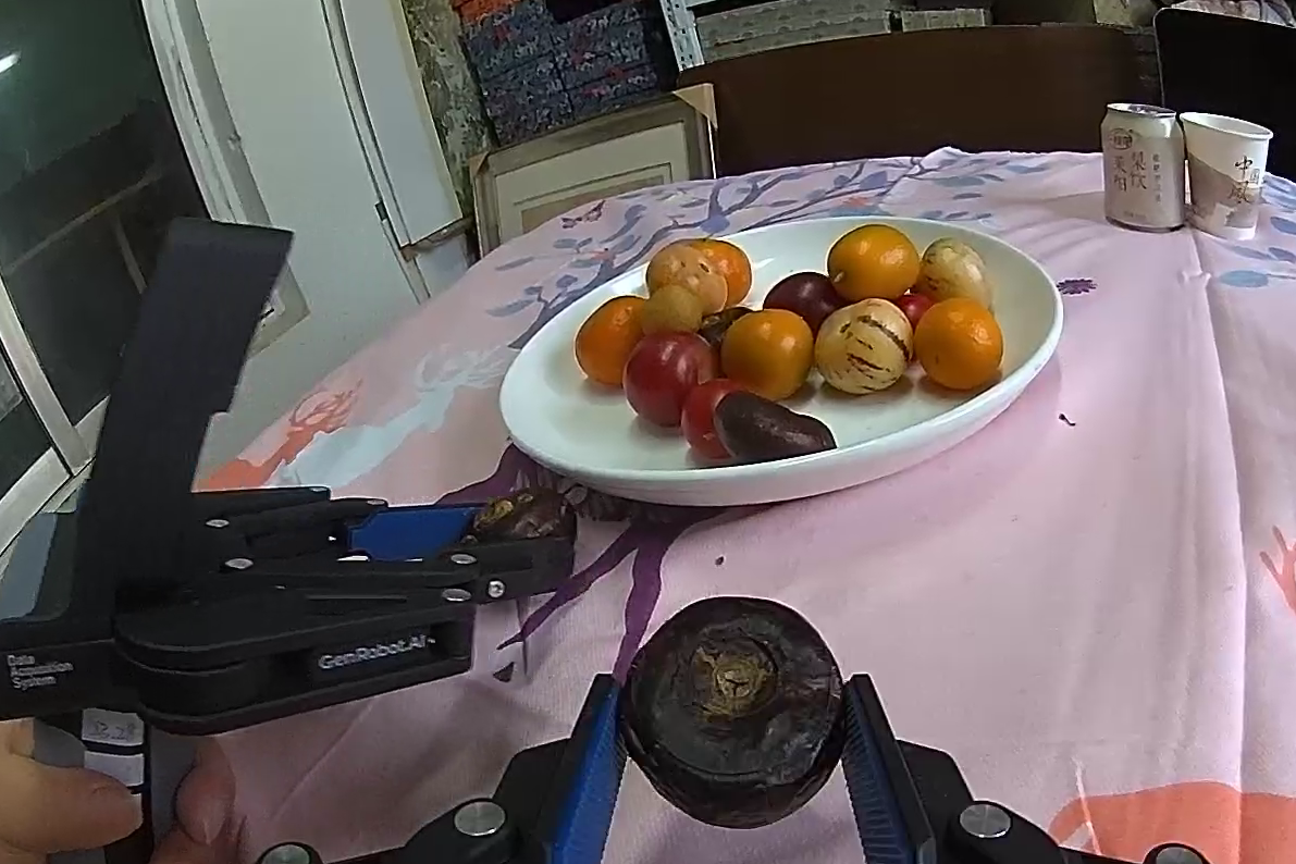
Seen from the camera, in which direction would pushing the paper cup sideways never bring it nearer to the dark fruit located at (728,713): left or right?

right

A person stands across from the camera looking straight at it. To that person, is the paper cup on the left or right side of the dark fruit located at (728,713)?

left

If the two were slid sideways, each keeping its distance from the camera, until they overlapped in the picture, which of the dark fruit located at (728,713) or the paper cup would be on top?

the dark fruit

